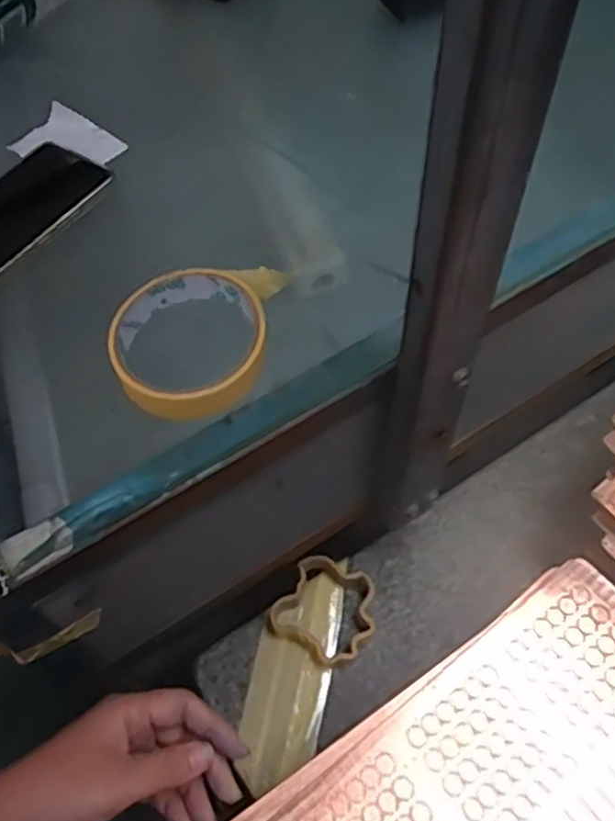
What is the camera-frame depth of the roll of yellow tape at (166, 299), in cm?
36.3
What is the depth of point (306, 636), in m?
0.503
